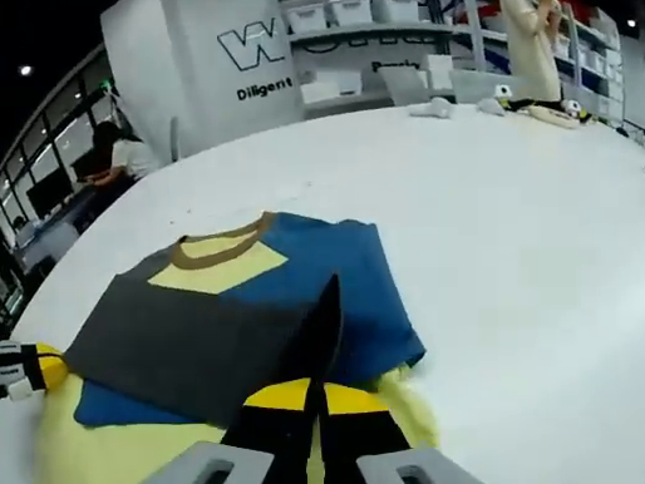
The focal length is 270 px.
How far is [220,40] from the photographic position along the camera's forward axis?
1.807 metres

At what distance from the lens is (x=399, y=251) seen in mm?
222

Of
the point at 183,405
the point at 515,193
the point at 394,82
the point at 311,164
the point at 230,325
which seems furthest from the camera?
the point at 394,82

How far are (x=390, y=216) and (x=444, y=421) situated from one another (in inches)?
8.04

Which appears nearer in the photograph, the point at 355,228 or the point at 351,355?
the point at 351,355

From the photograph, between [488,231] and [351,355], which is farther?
[488,231]

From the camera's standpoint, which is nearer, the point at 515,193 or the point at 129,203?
the point at 515,193

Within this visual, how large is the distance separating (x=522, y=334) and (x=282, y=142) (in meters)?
0.652

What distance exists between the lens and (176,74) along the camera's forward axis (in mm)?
1710

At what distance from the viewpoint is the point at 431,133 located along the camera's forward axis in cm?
50.3

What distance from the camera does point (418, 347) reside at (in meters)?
0.131

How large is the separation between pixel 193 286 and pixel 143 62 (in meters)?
2.598

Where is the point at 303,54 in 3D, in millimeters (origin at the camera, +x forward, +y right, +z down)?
(1982, -157, -1728)

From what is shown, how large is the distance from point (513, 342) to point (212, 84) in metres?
2.733

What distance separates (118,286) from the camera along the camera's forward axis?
0.253 meters

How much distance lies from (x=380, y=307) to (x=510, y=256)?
0.131 m

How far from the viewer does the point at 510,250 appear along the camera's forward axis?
7.57 inches

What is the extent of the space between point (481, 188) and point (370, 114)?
1.944 ft

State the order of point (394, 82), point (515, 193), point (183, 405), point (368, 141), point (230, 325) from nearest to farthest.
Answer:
1. point (183, 405)
2. point (230, 325)
3. point (515, 193)
4. point (368, 141)
5. point (394, 82)

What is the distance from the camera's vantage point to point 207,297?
20.8cm

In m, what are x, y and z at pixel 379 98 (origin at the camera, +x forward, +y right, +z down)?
(1.760, 0.435, -1.088)

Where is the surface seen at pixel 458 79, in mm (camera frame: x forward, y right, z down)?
(817, 549, -662)

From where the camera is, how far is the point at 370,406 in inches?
3.13
